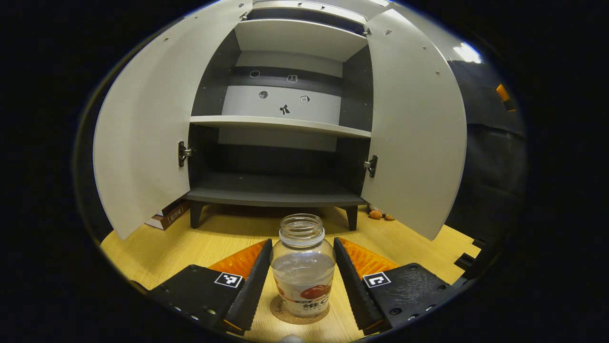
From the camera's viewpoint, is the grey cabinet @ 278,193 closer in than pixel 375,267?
nope

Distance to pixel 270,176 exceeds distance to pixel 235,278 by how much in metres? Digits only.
0.446

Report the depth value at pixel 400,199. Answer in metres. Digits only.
0.256

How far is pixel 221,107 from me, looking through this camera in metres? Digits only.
0.455

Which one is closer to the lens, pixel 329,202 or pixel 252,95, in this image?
pixel 329,202

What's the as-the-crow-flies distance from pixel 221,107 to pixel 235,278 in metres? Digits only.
0.588

